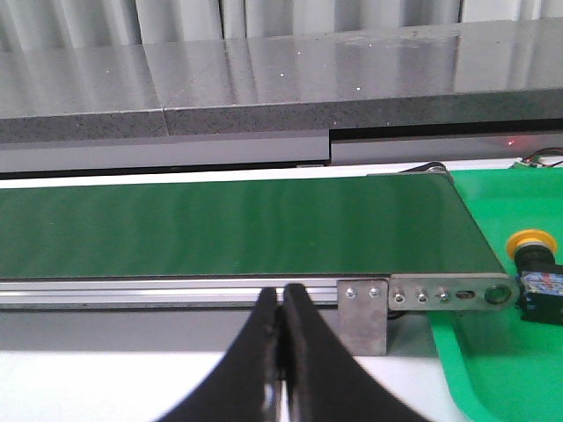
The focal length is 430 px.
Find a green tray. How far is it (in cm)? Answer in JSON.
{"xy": [501, 360], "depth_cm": 29.0}
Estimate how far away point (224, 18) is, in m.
1.05
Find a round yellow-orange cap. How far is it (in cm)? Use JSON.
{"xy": [532, 235], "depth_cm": 36.0}
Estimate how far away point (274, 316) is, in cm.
9.5
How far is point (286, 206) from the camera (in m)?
0.37
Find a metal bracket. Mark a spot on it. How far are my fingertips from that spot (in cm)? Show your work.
Where the fingertips would meet: pixel (287, 318), depth ~ 11.7 cm
Metal bracket: pixel (362, 298), depth ~ 28.2 cm
Forward = object depth - fingertip depth = 28.2 - 11.7 = 16.5 cm
Right of the fingertips ~ 5.0 cm
Down from the fingertips ~ 3.1 cm
Straight-line distance = sqrt(forward**2 + right**2 + down**2) = sqrt(16.5**2 + 5.0**2 + 3.1**2) = 17.5 cm
